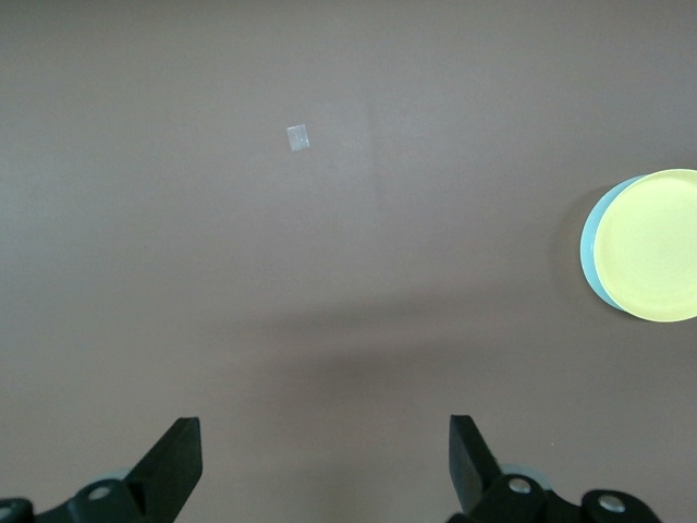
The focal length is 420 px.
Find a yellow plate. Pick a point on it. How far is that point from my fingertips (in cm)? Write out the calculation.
Where the fingertips would meet: pixel (325, 425), depth: about 16.4 cm
Yellow plate: pixel (645, 250), depth: about 51.8 cm
Forward = object depth - fingertip depth = 51.8 - 16.4 = 35.4 cm
Right of the fingertips: about 37.4 cm
Down from the fingertips: about -8.2 cm
Distance = sqrt(forward^2 + right^2 + down^2) = sqrt(35.4^2 + 37.4^2 + (-8.2)^2) = 52.1 cm
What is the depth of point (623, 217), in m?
0.514
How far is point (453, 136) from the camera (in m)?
0.528
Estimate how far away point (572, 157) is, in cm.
52.5
